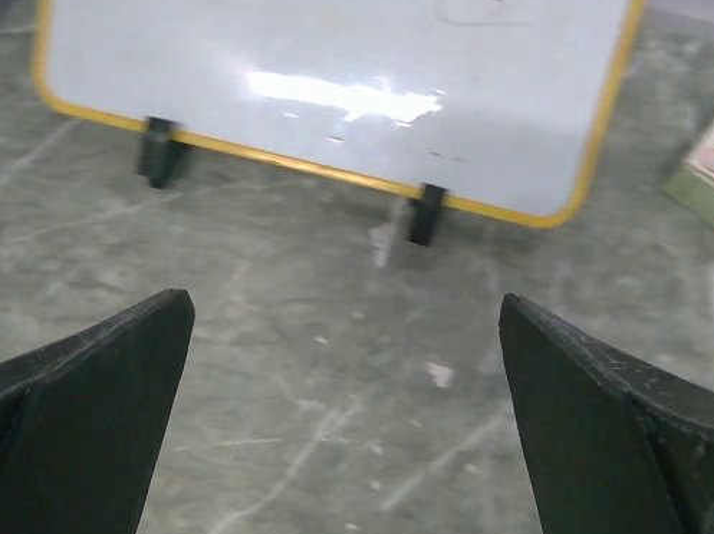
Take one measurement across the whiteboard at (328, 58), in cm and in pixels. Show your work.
True size ≈ 30.6 cm
Opposite edges: (36, 58), (624, 58)
Size in the image = 624 - 36 = 588 px
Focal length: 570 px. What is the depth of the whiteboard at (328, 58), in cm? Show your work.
Distance from the camera = focal length * true size / size in the image = 570 * 30.6 / 588 = 29.7 cm
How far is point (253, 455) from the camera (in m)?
0.268
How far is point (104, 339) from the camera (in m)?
0.106
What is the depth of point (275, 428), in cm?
27.3
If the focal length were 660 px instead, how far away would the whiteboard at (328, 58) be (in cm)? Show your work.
Distance from the camera = focal length * true size / size in the image = 660 * 30.6 / 588 = 34.3 cm
